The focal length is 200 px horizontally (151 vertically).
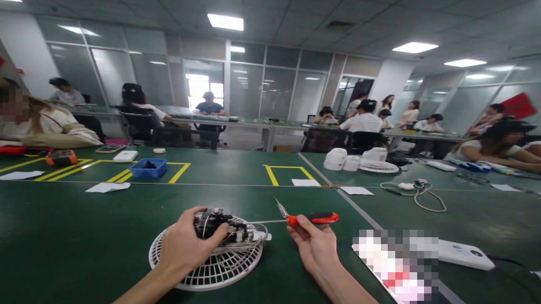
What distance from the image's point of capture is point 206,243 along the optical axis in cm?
28.0

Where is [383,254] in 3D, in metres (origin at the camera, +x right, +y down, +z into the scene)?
(0.222, 0.267, 0.342)

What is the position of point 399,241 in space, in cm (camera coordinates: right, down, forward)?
(30.2, 27.8, 41.8)

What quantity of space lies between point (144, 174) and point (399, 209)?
0.90m

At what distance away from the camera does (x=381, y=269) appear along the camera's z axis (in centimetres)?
33.4

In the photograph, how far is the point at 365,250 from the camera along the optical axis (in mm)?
365

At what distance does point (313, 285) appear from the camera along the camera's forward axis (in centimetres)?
28.7

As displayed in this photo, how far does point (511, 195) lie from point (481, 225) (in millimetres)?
571

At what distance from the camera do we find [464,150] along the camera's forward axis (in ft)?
6.02

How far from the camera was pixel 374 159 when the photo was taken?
41.54 inches

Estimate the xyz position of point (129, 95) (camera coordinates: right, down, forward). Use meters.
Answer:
(-1.556, -0.795, 2.380)

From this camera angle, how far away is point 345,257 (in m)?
0.36

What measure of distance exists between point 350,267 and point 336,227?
14.3cm

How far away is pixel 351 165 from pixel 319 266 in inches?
33.81

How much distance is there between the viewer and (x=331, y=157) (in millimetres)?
1035

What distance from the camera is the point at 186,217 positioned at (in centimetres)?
31.1
